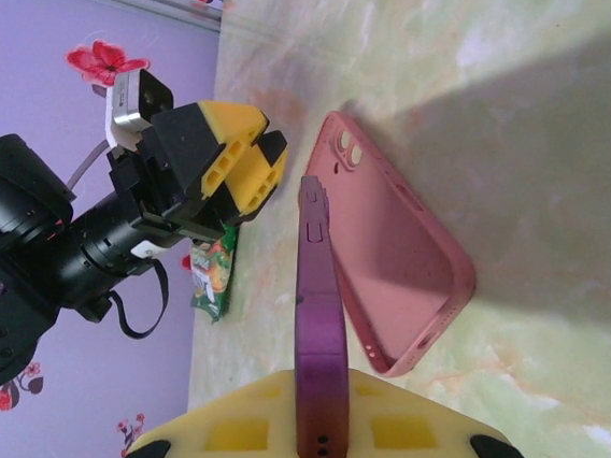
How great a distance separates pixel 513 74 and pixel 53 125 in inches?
25.37

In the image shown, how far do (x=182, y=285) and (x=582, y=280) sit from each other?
24.82 inches

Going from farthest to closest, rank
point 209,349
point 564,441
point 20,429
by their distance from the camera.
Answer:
point 20,429 > point 209,349 > point 564,441

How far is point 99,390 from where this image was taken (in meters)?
0.629

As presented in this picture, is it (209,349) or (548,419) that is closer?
(548,419)

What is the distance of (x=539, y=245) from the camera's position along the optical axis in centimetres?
14.1

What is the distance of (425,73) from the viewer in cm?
20.1

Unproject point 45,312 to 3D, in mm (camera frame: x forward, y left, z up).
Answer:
(283, 175, -56)

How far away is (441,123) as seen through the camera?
0.619ft

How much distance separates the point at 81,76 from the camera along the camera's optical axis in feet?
2.059

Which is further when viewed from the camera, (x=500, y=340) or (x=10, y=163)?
(x=10, y=163)

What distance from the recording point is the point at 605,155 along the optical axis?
0.124 meters

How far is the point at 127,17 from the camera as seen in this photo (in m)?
0.655

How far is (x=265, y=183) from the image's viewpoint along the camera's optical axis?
1.016 ft

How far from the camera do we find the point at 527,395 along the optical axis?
140 mm

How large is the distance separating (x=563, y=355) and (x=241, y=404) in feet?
0.356

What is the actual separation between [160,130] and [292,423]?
23.2 centimetres

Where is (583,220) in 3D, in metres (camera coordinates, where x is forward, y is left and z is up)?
(0.128, -0.087, 0.003)

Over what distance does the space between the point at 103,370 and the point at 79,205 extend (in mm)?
250

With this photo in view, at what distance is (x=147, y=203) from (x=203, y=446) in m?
0.214

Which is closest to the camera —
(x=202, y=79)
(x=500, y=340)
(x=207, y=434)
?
(x=207, y=434)

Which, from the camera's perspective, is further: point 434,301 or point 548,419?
point 434,301

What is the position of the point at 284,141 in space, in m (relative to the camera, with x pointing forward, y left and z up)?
(0.306, 0.015, 0.064)
